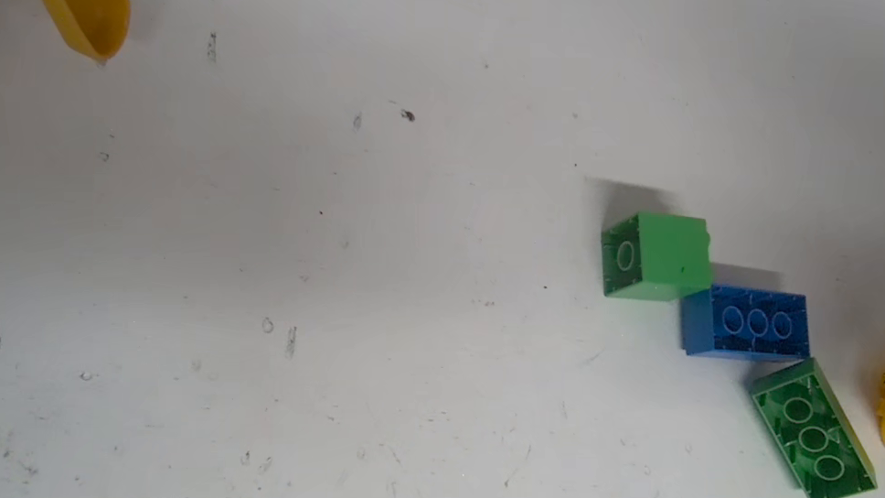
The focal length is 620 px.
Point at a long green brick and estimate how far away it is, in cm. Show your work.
Pixel: (794, 395)
Edges: (780, 371), (845, 496)
Apparent size = sqrt((845 - 780)**2 + (496 - 371)**2) = 141 px
Actual size ~ 7.0 cm
Depth = focal length * actual size / apparent size = 620 * 7.0 / 141 = 30.8 cm
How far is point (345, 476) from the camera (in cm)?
24.6
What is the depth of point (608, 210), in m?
0.31
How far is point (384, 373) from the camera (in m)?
0.26
